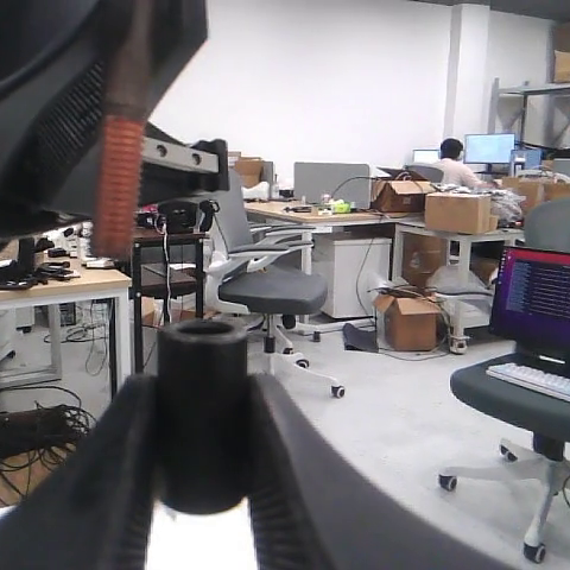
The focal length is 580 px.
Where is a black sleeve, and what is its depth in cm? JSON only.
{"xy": [202, 349], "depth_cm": 10.3}
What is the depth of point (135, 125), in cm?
10.7
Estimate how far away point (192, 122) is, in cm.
437.4
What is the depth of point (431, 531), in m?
0.068
